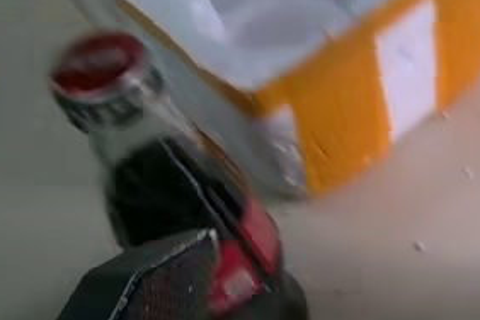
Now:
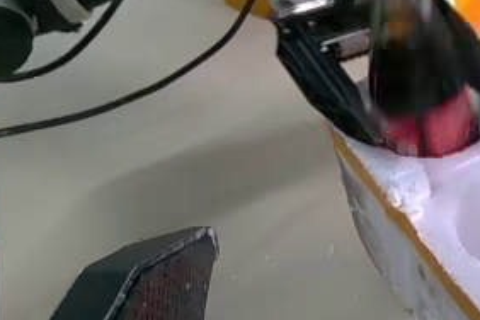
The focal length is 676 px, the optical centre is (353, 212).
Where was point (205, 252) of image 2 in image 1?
on the gripper
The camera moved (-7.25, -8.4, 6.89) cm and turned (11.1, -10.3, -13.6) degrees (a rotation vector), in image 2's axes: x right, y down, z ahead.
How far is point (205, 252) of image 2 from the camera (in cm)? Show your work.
Same point in image 1: it moves with the camera, so can't triangulate
Estimated depth ≈ 9.2 cm
